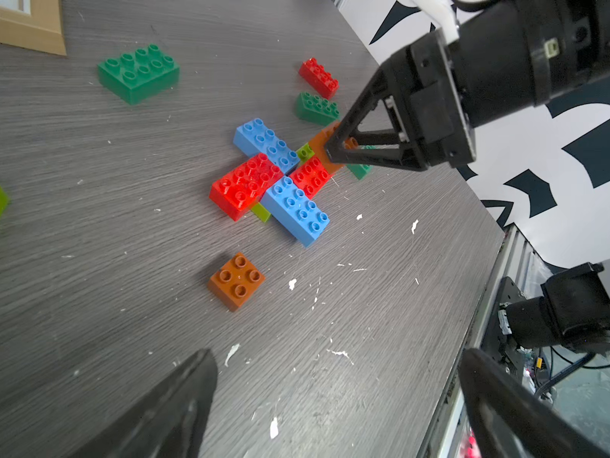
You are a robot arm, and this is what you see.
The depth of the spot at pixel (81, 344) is 7.0 inches.
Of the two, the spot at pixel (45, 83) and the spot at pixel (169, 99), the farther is the spot at pixel (169, 99).
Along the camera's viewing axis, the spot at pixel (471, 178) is 24.5 inches out.
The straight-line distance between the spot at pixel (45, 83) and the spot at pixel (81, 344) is 8.1 inches.
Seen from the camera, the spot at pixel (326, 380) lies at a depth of 9.2 inches.
